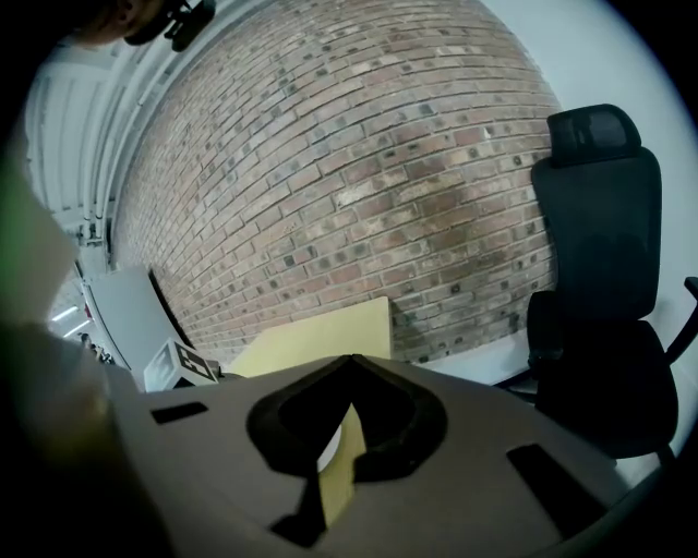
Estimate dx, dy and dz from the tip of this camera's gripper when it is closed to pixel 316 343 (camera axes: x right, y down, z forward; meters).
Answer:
(-0.092, 0.153, 0.341)

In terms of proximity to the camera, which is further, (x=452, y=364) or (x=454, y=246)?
(x=452, y=364)

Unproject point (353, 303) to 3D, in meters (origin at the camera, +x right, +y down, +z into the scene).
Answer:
(0.011, 0.115, 0.607)

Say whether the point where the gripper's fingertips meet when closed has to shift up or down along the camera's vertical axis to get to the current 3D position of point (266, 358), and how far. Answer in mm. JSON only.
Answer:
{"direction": "down", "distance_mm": 225}

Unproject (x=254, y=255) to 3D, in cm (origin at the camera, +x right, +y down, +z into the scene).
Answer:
(-39.6, -7.1, 61.6)

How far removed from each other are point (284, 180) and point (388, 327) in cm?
57.0

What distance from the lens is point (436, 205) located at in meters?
0.451

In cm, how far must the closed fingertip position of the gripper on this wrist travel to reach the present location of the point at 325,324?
46.3

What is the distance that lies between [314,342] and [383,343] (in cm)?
21.9

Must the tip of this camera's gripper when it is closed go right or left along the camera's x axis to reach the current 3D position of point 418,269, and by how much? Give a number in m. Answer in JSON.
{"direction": "right", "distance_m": 0.232}

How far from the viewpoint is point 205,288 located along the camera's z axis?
74.3 cm

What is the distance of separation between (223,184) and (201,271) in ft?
1.613

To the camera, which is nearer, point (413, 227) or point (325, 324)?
point (413, 227)

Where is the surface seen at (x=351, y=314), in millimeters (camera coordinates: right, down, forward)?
(2, 140, 543)

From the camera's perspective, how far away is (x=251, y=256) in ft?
2.038

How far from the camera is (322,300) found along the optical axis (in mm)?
626

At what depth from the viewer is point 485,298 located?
1.675ft

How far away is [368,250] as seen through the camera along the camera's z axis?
1.753 feet

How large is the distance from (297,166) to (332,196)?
16.5cm

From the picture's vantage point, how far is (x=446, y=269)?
50.8 centimetres

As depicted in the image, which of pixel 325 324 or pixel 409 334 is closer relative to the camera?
pixel 325 324

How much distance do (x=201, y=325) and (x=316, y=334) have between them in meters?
1.015

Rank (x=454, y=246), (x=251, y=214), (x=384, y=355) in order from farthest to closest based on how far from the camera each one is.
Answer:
(x=251, y=214) > (x=454, y=246) > (x=384, y=355)

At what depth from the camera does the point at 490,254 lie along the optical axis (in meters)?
0.461

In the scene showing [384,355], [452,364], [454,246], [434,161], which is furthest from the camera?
[452,364]

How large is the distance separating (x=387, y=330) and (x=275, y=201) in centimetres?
55.6

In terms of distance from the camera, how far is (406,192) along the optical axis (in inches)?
17.95
